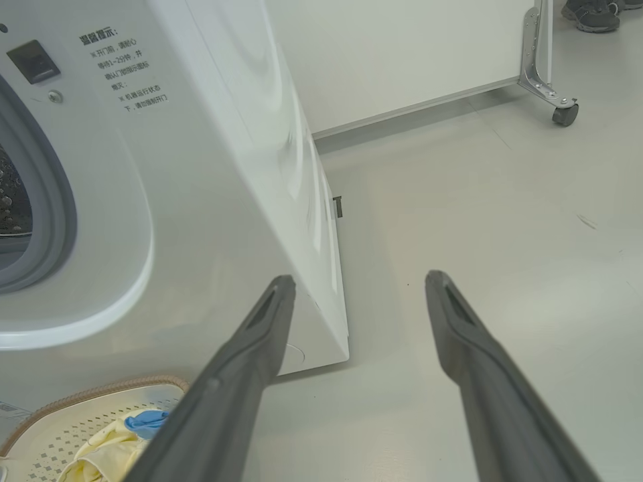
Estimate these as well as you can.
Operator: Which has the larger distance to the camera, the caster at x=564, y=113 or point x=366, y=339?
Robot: the caster at x=564, y=113
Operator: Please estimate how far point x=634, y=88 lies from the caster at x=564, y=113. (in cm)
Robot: 25.0 cm
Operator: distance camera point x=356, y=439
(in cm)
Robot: 42.4 cm
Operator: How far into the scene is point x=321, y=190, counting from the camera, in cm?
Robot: 61.1 cm
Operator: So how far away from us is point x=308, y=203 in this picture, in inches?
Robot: 17.8 in
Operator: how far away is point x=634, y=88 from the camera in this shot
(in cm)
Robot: 73.4 cm
